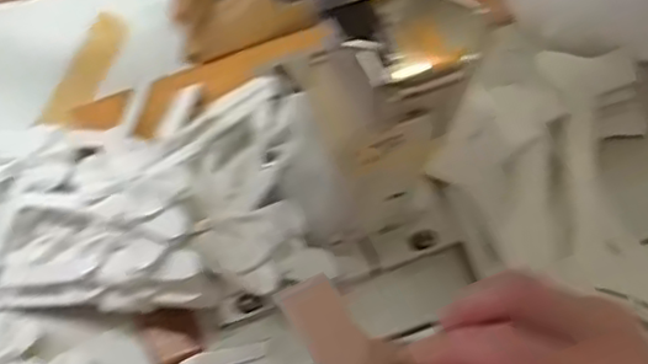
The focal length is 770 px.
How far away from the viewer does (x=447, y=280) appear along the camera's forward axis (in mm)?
475

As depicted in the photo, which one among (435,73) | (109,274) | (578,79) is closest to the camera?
(435,73)

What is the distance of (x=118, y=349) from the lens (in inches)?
17.63

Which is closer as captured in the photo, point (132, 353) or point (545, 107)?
point (132, 353)

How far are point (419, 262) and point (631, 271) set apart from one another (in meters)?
0.128

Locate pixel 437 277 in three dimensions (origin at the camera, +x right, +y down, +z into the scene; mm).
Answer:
(69, 58, 475)

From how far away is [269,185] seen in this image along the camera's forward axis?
473 mm

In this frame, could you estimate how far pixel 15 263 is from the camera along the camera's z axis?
46.7cm

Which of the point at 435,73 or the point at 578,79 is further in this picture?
the point at 578,79

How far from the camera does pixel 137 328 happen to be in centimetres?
46.2

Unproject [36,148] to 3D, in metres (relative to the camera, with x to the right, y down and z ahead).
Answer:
(-0.191, -0.023, 0.495)

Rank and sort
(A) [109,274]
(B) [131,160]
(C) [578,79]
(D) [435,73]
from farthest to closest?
(C) [578,79]
(B) [131,160]
(A) [109,274]
(D) [435,73]

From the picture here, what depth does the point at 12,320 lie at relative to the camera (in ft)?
1.475

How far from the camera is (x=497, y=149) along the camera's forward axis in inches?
19.48

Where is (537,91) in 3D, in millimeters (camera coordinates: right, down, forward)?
(137, -59, 510)

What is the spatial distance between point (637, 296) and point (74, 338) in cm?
33.9

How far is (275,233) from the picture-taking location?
1.421ft

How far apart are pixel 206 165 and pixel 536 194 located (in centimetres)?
20.7

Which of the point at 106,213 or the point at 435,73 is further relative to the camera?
the point at 106,213

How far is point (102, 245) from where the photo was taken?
0.423 m

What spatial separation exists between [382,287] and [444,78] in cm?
16.7

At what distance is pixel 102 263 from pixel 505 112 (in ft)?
0.881

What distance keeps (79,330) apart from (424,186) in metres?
0.230
